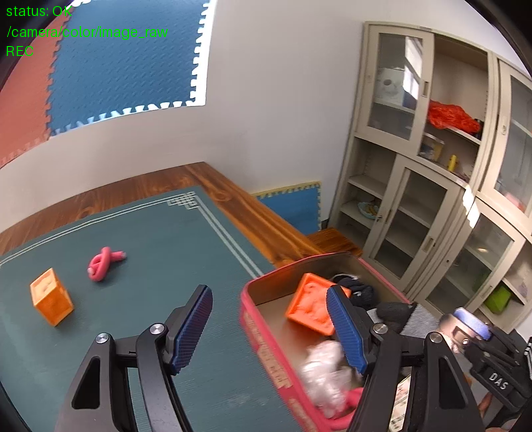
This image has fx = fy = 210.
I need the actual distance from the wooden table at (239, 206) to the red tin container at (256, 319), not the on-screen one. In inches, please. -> about 13.0 in
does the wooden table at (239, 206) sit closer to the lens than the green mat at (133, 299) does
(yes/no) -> no
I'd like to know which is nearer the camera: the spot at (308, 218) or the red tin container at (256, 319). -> the red tin container at (256, 319)
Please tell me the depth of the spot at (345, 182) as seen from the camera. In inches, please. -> about 54.6 in
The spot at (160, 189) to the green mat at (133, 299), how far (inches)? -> about 14.8 in
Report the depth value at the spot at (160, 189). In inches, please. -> about 20.5 in
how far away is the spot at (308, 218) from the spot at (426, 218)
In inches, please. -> about 32.2 in
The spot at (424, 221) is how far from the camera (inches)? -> about 40.0 in
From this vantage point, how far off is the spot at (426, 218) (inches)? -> about 41.4 in
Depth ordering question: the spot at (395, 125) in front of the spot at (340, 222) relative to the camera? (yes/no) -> yes
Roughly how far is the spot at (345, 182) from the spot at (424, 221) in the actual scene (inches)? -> about 25.0 in
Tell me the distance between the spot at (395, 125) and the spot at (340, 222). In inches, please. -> about 35.8 in
